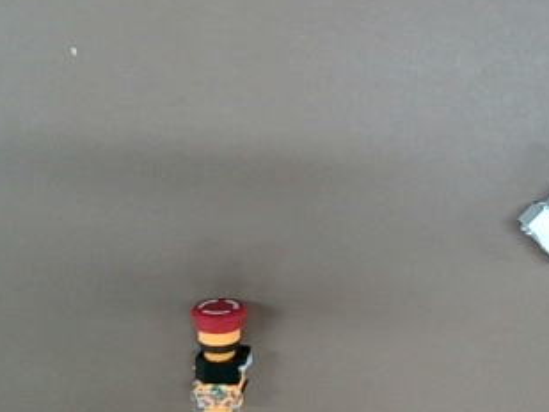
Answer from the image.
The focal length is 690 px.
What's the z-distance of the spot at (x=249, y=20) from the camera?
47.7 cm
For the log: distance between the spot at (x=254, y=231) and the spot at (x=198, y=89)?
10.6 cm
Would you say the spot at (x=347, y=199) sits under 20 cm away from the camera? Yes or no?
no
